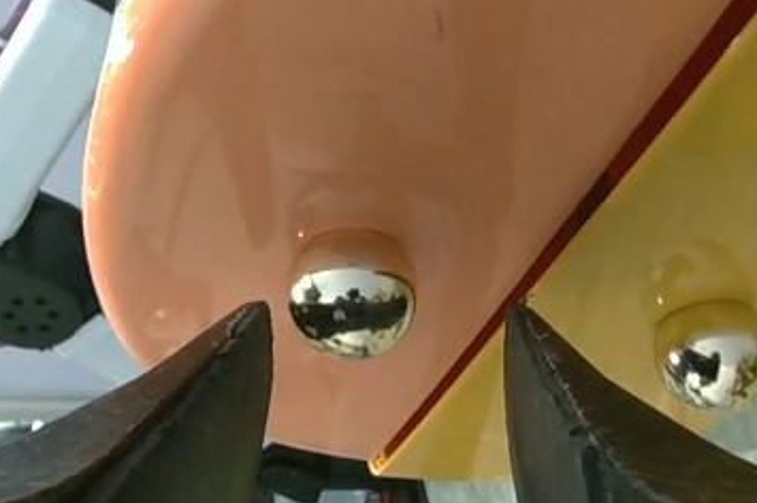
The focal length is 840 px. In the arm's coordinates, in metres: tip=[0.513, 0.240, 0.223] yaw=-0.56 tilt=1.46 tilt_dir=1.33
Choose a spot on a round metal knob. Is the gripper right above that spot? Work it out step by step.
Round metal knob: pixel (713, 348)
Spot straight below the gripper: (639, 340)
Offset right in the picture ≈ 0.010 m
Offset up in the picture ≈ -0.003 m
Picture right, in the arm's axes = (cos(yaw), sin(yaw)) = (cos(-0.56), sin(-0.56)) = (0.847, -0.531)
Picture up, in the arm's axes = (-sin(yaw), cos(yaw)) = (0.531, 0.847)
Move = offset right * picture right + offset up * picture up = 0.010 * (0.847, -0.531) + (-0.003) * (0.531, 0.847) = (0.007, -0.008) m
New position = tip + move = (0.513, 0.240) + (0.007, -0.008) = (0.520, 0.232) m
Distance to move = sqrt(0.007^2 + (-0.008)^2) = 0.011 m
Lined up (within 0.02 m)? 0.011 < 0.02, so yes
